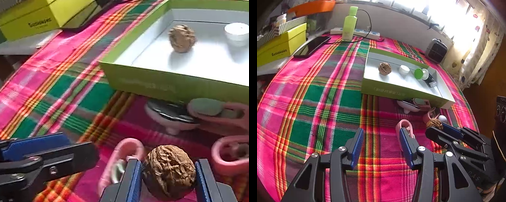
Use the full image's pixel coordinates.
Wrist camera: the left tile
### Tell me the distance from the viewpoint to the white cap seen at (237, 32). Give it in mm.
Roughly 202 millimeters.

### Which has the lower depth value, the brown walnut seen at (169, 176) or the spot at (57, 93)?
The brown walnut seen at (169, 176).

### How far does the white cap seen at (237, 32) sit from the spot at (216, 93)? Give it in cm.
Roughly 9.6 centimeters.

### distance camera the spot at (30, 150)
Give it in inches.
Roughly 6.8 inches.

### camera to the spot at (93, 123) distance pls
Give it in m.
Roughly 0.217 meters.

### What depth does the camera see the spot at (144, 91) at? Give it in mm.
Roughly 204 millimeters.

